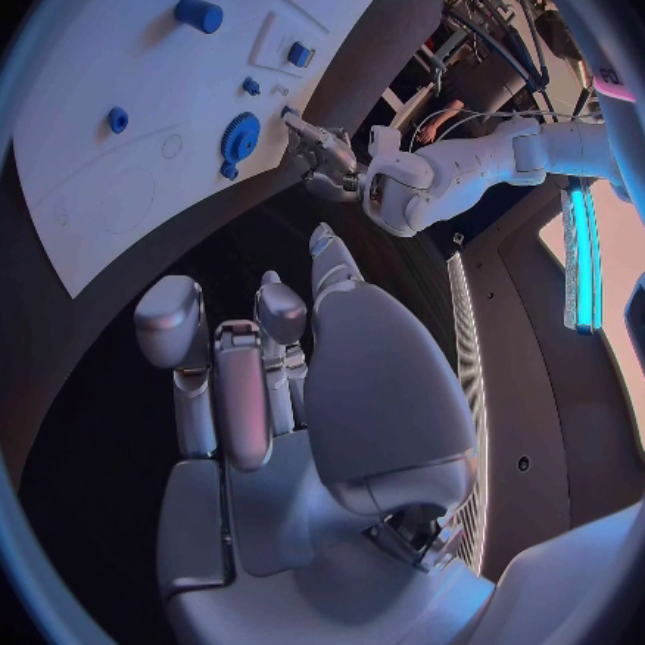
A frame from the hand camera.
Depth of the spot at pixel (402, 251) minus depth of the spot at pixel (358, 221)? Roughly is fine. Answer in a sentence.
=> From the viewpoint, the spot at pixel (402, 251) is farther than the spot at pixel (358, 221) by approximately 0.3 metres.
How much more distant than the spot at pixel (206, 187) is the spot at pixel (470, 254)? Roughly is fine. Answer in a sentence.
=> The difference in camera distance, the spot at pixel (470, 254) minus the spot at pixel (206, 187), is 1.9 metres.
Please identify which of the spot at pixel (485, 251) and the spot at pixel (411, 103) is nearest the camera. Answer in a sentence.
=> Of the spot at pixel (485, 251) and the spot at pixel (411, 103), the shallower in depth is the spot at pixel (411, 103).
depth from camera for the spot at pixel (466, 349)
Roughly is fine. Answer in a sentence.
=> The range from the camera to the spot at pixel (466, 349) is 1.6 metres.
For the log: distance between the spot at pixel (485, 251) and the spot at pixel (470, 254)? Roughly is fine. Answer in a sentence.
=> As the crow flies, the spot at pixel (485, 251) to the spot at pixel (470, 254) is 0.2 metres.
